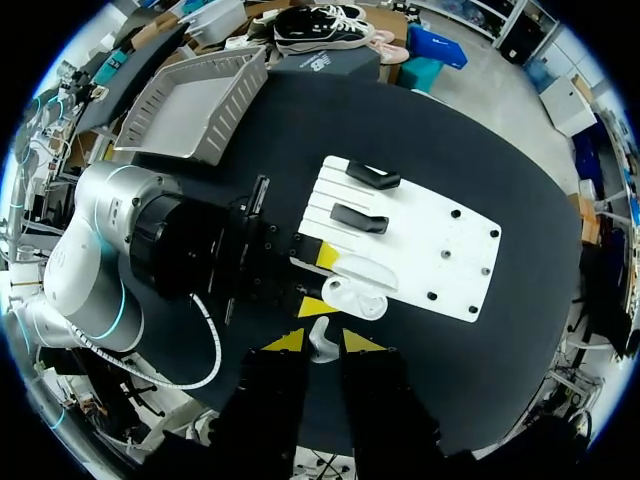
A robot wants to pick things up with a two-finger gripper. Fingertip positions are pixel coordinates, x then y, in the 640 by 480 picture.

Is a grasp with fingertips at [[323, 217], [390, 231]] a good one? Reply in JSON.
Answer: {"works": true}

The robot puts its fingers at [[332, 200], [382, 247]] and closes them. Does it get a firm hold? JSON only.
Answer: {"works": false, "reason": "blocked"}

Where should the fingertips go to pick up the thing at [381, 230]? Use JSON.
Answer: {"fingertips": [[324, 212], [390, 231]]}

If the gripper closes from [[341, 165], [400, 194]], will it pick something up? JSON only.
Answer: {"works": true}

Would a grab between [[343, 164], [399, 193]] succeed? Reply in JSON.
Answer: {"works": true}

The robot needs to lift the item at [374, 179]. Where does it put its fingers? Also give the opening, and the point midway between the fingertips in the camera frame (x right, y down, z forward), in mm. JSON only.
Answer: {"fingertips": [[366, 193], [375, 166]], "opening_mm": 43, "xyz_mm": [62, -95, 263]}

